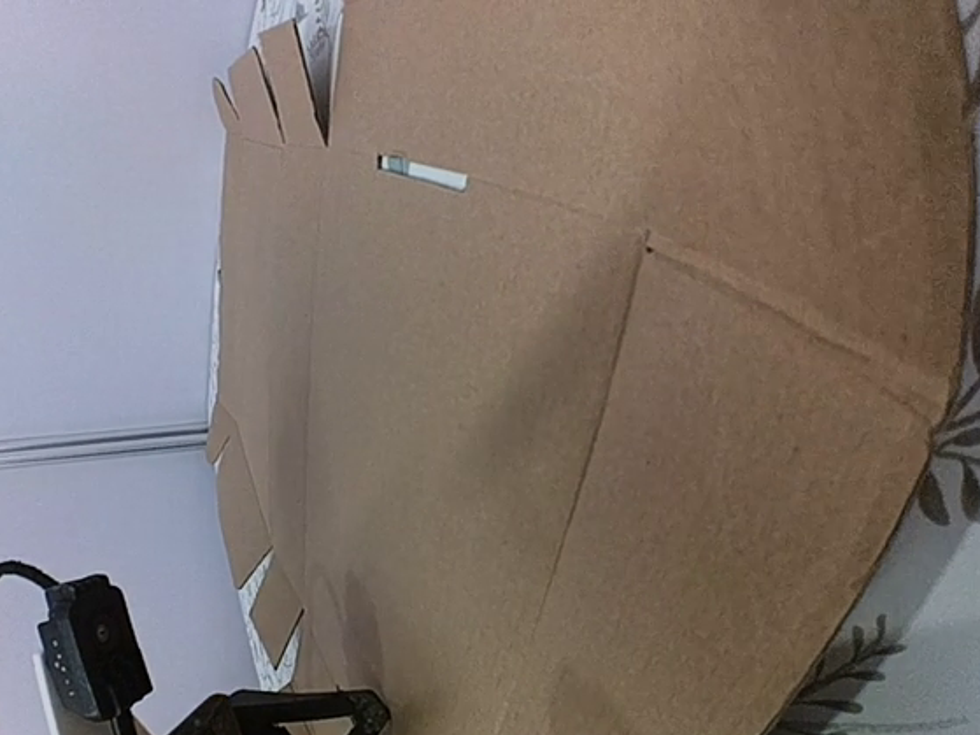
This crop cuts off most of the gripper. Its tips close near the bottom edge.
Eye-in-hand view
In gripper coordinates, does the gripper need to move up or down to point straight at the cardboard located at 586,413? Up.
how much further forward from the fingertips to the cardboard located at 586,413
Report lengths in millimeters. 31 mm.
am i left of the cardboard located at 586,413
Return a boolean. True
